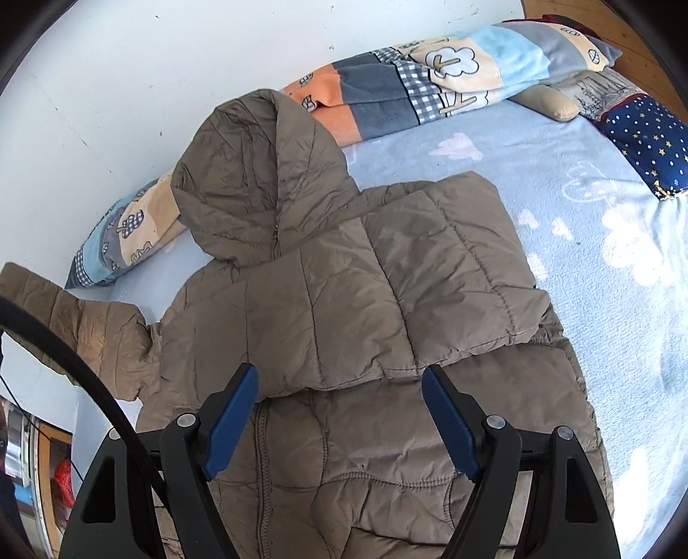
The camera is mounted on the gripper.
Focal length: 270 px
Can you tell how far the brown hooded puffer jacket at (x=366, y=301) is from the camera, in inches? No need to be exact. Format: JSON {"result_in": 9}
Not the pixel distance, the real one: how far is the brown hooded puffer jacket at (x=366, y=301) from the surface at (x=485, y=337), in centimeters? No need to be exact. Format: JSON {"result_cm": 10}
